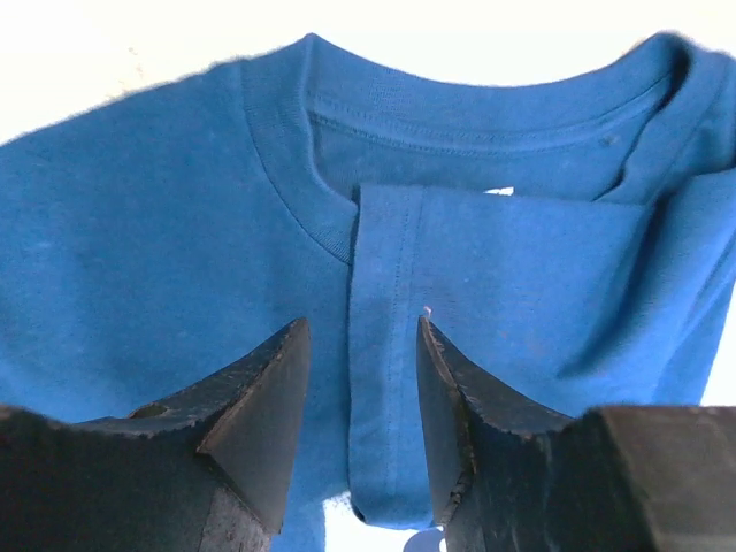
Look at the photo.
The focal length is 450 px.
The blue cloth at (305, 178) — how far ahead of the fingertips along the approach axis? 4.4 centimetres
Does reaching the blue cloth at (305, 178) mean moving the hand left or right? left
